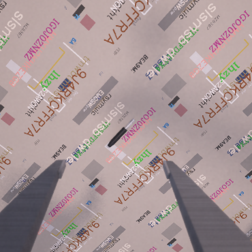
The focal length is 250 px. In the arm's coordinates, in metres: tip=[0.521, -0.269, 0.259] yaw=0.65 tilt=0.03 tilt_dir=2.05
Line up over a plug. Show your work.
Plug: at (120, 133)
Going straight down, the gripper lands at: (115, 100)
Offset right in the picture ≈ 0.008 m
Offset up in the picture ≈ -0.044 m
Picture right, in the arm's axes = (cos(yaw), sin(yaw)) = (cos(0.65), sin(0.65)) = (0.796, 0.605)
Picture up, in the arm's axes = (-sin(yaw), cos(yaw)) = (-0.605, 0.796)
Move = offset right × picture right + offset up × picture up = 0.008 × (0.796, 0.605) + (-0.044) × (-0.605, 0.796) = (0.033, -0.030) m
New position = tip + move = (0.521, -0.269) + (0.033, -0.030) = (0.554, -0.299) m
Distance to move = √(0.033² + (-0.030)²) = 0.045 m
Already lined up (within 0.02 m)? 0.045 ≥ 0.02, so no
